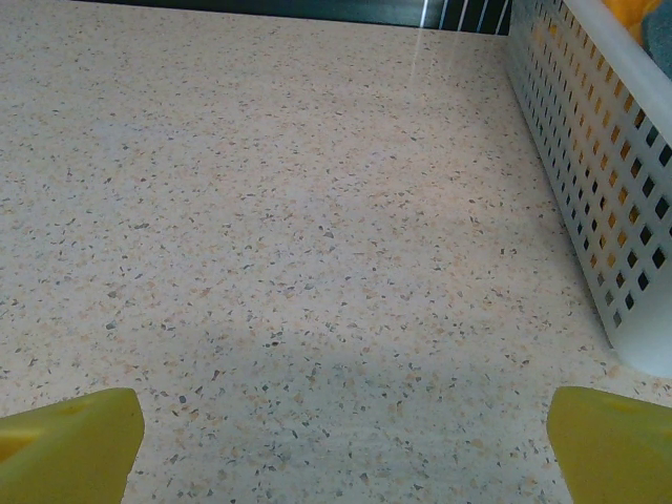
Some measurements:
Say the depth of the point at (212, 121).

Roughly 284 millimeters.

Say the depth of the point at (460, 468).

Roughly 153 millimeters.

Say the depth of the point at (235, 50).

Roughly 348 millimeters.

Say the depth of the point at (259, 95).

Roughly 307 millimeters.

Say the depth of the point at (82, 57).

Roughly 330 millimeters.

